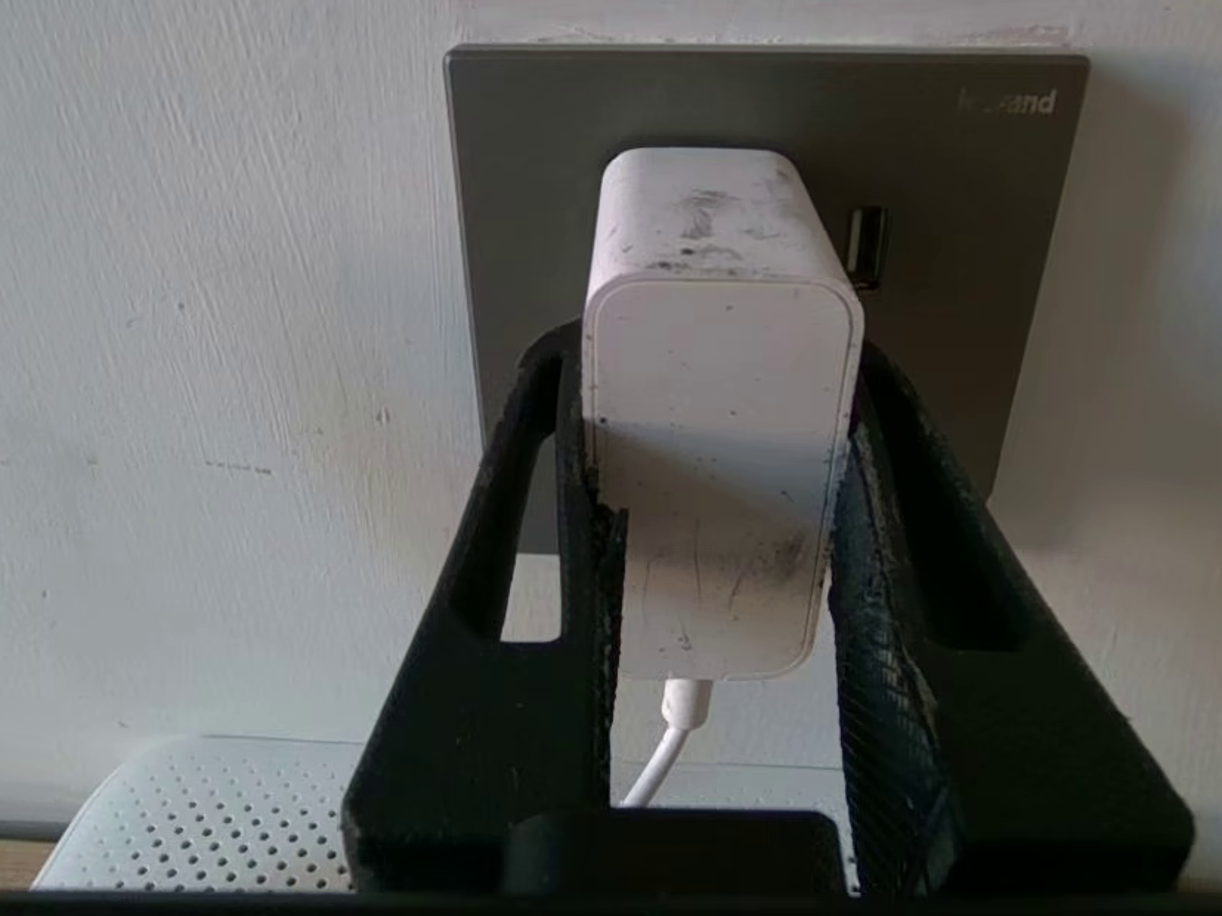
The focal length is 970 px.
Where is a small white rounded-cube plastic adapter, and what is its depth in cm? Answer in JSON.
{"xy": [718, 399], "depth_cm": 10.4}
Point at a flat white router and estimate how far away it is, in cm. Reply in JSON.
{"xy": [192, 813], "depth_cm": 20.2}
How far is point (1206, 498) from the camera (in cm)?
17.2
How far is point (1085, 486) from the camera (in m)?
0.17
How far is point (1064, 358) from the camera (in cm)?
15.9
